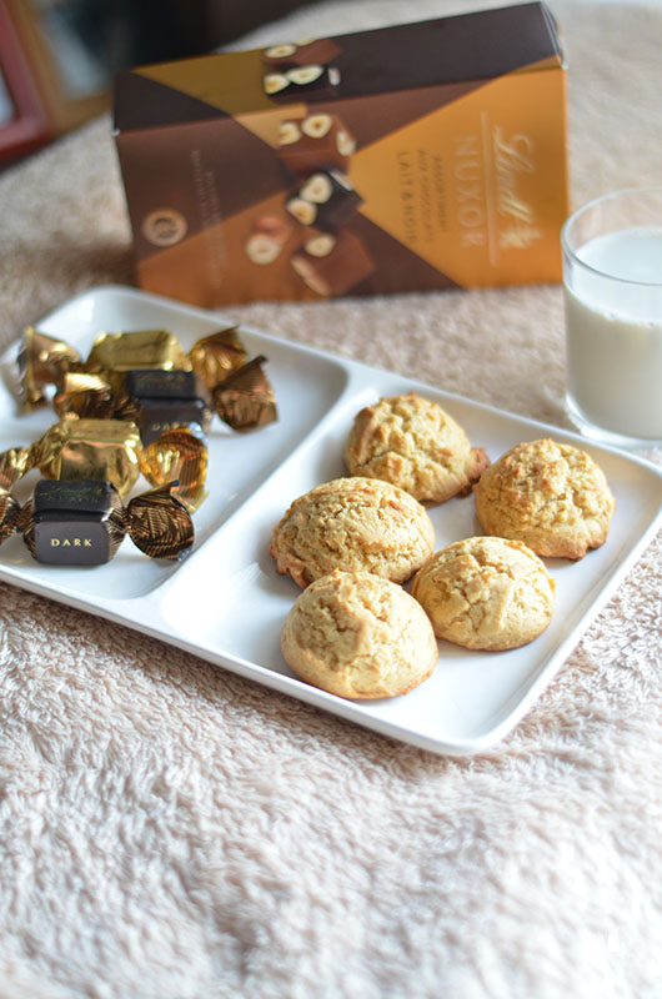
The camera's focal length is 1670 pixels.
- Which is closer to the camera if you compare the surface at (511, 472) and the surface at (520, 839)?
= surface at (520, 839)
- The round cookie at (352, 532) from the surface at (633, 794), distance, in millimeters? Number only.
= 108
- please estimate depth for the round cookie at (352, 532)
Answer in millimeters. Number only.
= 476
